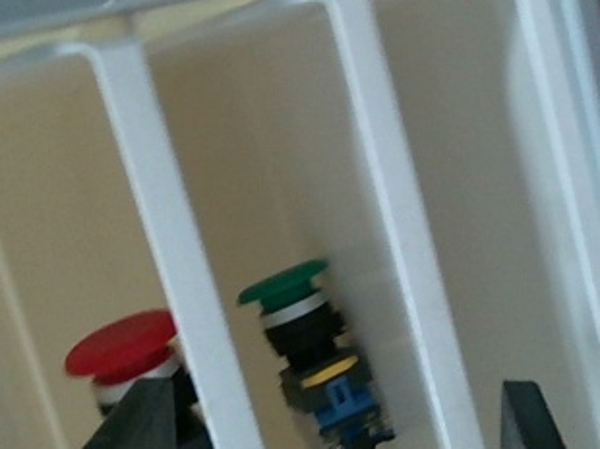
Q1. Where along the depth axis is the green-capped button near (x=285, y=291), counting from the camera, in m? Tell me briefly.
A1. Maybe 0.308 meters.

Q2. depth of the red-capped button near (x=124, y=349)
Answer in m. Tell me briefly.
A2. 0.257 meters from the camera.

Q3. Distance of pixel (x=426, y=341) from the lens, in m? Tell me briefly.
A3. 0.231 meters, roughly.

